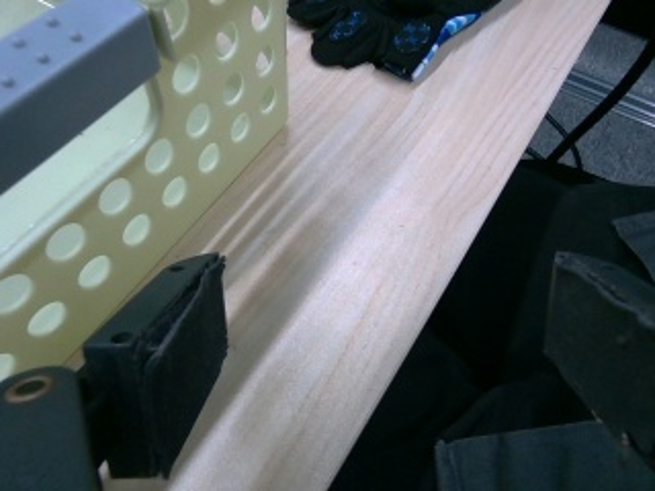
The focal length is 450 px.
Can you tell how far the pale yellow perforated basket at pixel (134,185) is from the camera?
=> roughly 11.3 centimetres
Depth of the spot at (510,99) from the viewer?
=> roughly 18.3 centimetres
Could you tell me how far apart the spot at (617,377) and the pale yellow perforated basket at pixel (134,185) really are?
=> roughly 11.1 centimetres
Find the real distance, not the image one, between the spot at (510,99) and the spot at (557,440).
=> roughly 14.9 centimetres
